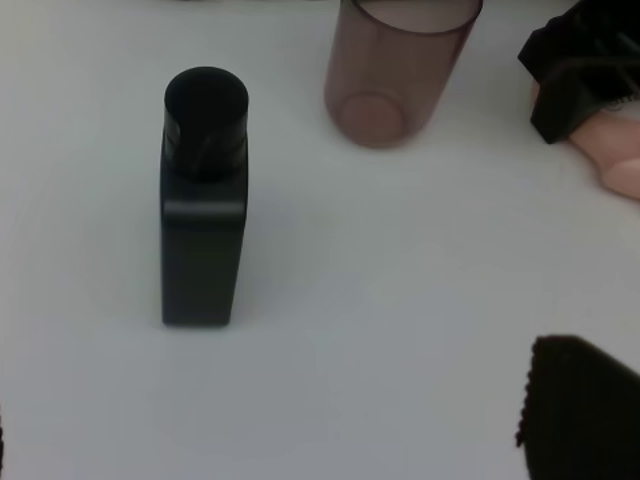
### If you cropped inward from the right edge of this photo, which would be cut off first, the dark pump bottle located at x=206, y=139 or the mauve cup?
the mauve cup

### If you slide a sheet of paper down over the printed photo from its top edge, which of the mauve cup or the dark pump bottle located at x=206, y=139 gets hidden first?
the mauve cup

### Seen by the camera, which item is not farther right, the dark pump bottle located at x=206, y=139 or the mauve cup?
the dark pump bottle

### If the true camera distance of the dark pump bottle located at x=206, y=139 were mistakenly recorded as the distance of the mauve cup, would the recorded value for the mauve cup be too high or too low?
too low

